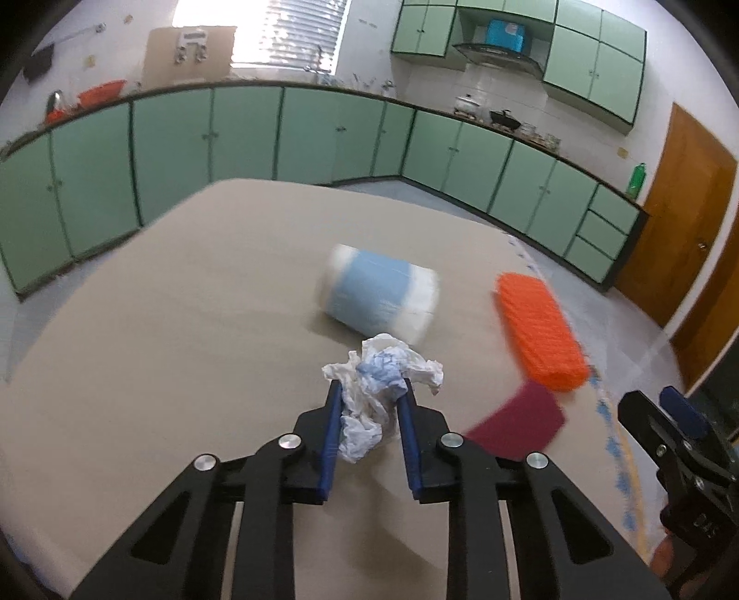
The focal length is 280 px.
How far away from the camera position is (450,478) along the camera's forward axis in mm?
64

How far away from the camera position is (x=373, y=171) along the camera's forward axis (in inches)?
85.28

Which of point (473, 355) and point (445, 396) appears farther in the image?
point (473, 355)

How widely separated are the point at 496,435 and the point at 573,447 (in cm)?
8.2

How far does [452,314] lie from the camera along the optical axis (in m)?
0.239

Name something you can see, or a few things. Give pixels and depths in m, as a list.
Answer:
- table (184,323): 0.173 m

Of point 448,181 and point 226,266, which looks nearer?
point 226,266

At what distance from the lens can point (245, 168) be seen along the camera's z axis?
53.20 inches

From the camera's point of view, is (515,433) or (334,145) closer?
(515,433)

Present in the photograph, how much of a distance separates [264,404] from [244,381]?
0.068ft

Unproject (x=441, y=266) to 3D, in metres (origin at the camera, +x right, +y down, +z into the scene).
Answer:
(0.077, -0.051, 0.297)

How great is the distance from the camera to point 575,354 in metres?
0.186

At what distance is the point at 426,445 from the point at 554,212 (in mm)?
2238

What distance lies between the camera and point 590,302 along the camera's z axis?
1.467 meters

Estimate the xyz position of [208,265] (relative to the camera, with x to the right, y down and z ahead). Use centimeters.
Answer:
(-14.9, -4.4, 22.6)

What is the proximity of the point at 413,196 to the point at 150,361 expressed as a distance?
2.277 meters

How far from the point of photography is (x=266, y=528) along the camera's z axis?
1.73 inches

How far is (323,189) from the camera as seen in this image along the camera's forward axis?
415mm
